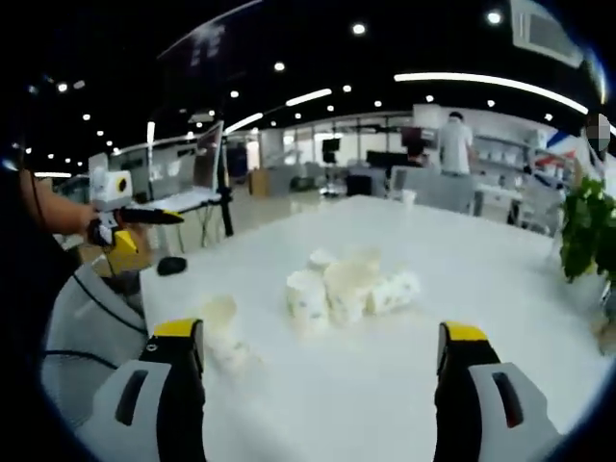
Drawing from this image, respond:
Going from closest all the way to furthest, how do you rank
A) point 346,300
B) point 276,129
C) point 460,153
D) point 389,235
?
point 346,300, point 389,235, point 460,153, point 276,129

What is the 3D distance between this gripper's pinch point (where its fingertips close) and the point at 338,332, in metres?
0.182

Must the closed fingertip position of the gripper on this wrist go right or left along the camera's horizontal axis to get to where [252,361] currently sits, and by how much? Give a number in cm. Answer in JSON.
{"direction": "left", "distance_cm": 10.0}

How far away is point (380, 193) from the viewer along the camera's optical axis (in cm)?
407.3

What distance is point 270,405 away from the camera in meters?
0.167

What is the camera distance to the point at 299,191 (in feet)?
18.705

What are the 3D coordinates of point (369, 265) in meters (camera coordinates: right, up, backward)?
(0.079, -0.048, -0.307)

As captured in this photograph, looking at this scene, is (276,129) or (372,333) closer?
(372,333)

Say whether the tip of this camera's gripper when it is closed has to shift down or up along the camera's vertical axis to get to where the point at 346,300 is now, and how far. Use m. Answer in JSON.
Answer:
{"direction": "down", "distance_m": 0.038}

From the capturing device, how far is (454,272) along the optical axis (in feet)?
1.316

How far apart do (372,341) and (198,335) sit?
0.812ft

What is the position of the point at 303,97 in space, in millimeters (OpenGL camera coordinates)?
(-326, 3148, -3928)

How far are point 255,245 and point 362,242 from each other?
32.1 centimetres

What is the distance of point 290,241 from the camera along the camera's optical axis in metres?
0.625

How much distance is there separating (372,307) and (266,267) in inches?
10.88

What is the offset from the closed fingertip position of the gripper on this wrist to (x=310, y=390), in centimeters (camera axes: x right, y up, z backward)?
(-2.0, -13.1, -6.3)

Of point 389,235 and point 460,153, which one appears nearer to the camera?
point 389,235

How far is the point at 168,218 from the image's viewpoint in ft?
1.074

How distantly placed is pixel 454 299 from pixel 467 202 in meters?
1.013

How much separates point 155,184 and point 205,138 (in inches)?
224.95

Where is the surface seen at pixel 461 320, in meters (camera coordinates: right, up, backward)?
(0.248, -0.148, -0.264)

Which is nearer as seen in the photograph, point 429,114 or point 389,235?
point 389,235

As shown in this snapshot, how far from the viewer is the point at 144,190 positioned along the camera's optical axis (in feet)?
13.677

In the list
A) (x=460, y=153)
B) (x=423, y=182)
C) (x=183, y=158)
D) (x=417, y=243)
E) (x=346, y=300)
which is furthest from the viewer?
(x=183, y=158)

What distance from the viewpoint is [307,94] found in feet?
12.497

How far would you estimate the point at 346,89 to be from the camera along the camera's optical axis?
3353mm

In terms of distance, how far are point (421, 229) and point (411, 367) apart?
56.3cm
